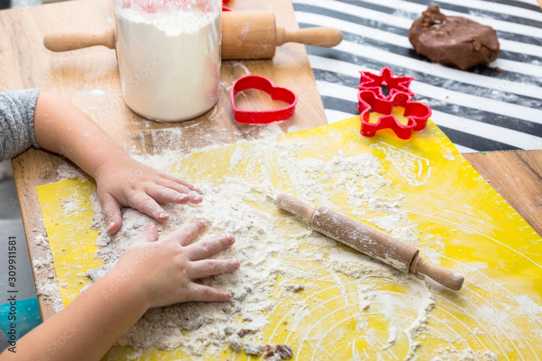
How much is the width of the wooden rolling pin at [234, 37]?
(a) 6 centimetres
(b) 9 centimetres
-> (a) 6 centimetres
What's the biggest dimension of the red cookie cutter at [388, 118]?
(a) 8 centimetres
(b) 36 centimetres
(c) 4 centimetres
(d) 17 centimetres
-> (a) 8 centimetres
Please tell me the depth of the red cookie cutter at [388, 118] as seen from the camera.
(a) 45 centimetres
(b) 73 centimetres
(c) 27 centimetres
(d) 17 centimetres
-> (b) 73 centimetres
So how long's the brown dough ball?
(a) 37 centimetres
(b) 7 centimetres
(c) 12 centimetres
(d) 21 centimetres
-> (c) 12 centimetres
